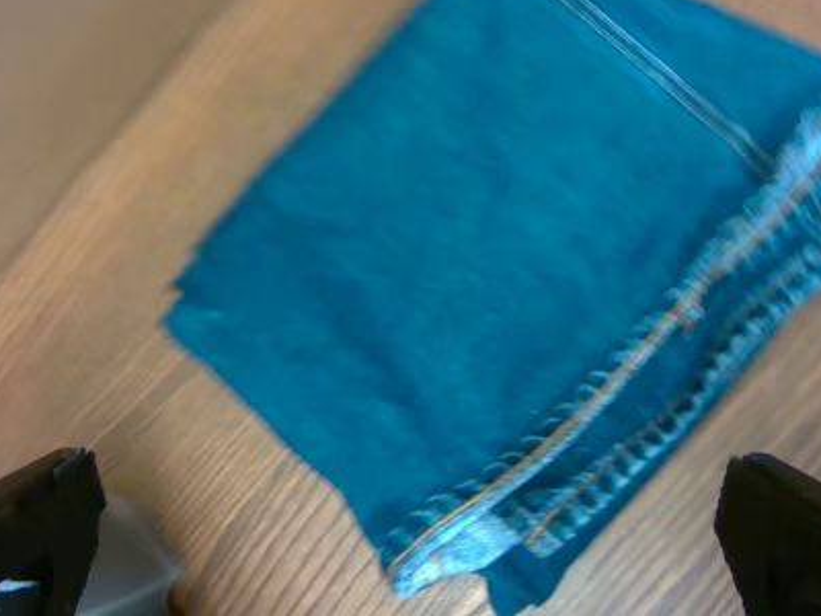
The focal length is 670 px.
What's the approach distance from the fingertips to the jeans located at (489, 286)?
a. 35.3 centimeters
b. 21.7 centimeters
b
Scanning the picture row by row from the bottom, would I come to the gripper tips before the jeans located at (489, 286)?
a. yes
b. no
a
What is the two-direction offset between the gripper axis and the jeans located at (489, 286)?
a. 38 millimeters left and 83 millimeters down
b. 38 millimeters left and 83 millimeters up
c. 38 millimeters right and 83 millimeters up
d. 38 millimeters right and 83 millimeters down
d
